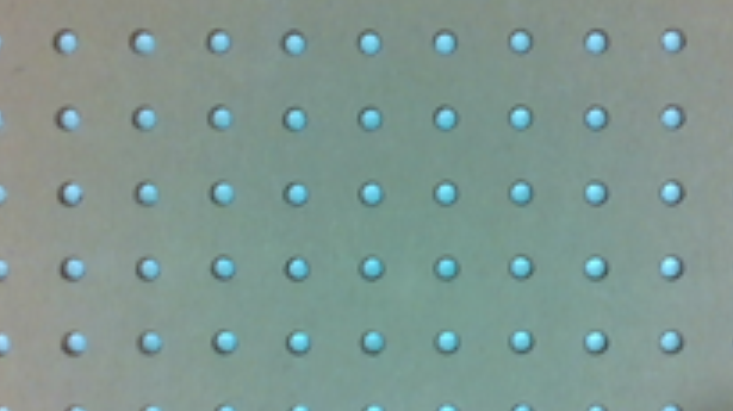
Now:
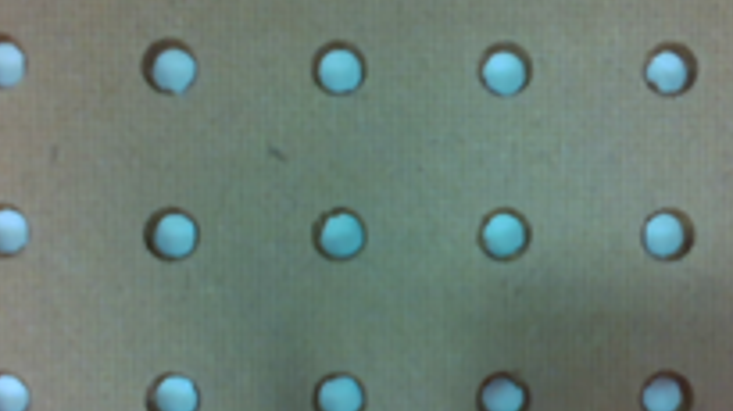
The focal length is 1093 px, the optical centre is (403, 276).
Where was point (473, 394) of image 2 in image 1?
out of view
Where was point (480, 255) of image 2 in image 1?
out of view
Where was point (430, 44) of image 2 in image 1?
out of view
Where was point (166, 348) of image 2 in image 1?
out of view
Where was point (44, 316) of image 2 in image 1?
out of view
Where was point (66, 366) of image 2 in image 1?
out of view
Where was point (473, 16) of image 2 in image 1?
out of view
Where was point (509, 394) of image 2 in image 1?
out of view
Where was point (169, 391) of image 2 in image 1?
out of view
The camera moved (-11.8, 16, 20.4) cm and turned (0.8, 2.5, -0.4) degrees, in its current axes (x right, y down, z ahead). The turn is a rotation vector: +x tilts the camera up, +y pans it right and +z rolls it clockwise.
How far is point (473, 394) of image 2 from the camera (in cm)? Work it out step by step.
In image 1: out of view, so can't triangulate
Depth: about 16.9 cm
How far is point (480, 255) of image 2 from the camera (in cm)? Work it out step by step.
In image 1: out of view, so can't triangulate
Depth: about 16.8 cm
